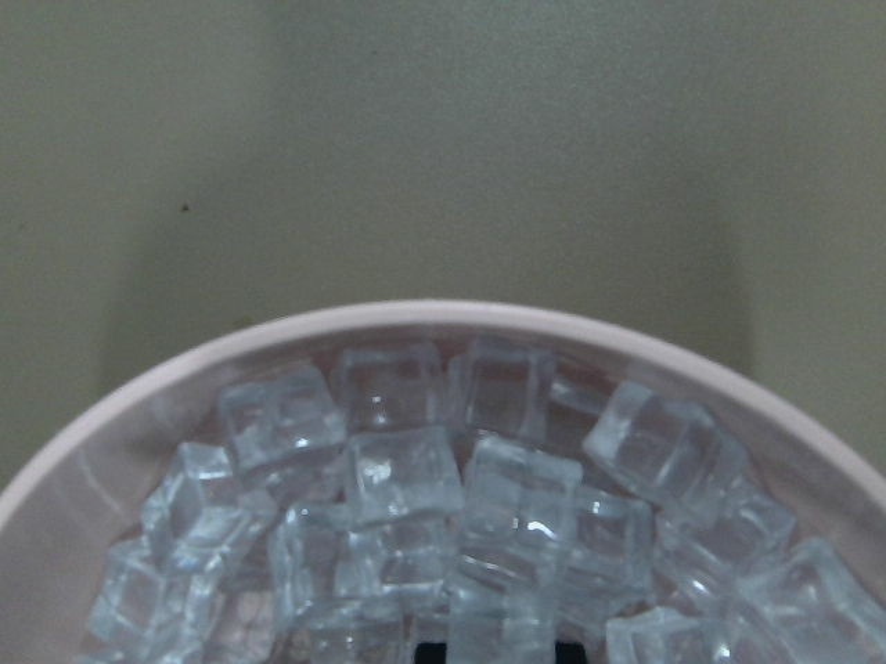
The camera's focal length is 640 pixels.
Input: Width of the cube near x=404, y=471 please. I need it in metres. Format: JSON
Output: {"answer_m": 0.026}
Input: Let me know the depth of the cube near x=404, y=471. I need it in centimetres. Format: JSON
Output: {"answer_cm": 14.8}
